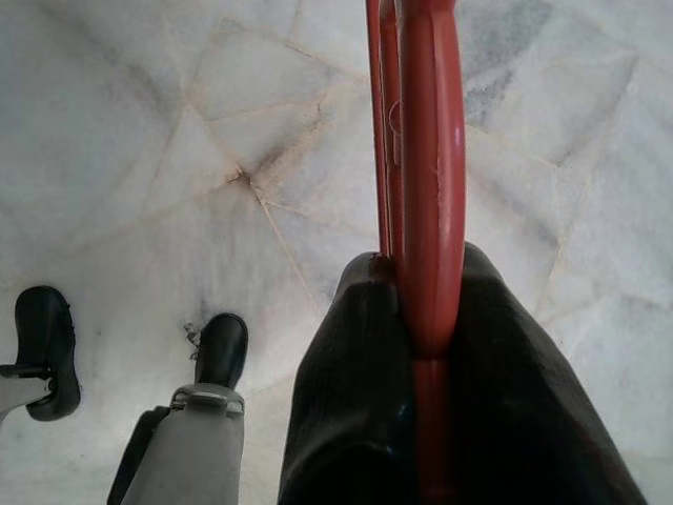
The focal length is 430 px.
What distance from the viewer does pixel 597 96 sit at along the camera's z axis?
0.747m

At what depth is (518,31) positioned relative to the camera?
2.351 feet

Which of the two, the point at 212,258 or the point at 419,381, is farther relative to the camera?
the point at 212,258

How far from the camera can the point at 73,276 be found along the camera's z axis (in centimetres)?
62.4

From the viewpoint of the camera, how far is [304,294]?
673 millimetres

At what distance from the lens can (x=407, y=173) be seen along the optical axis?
61mm

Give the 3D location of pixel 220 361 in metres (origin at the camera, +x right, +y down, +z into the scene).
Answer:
(-0.162, 0.161, 0.601)

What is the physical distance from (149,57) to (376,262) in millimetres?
682

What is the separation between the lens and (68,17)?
0.612 metres

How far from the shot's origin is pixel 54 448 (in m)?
0.633

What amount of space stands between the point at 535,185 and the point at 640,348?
37.1 centimetres

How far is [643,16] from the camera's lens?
756 mm

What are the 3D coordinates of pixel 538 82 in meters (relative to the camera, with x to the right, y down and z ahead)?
(0.351, -0.283, 0.727)

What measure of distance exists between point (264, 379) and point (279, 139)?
14.76 inches

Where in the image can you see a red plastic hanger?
(430, 127)

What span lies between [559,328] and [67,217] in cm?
82.5

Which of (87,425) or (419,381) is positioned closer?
(419,381)
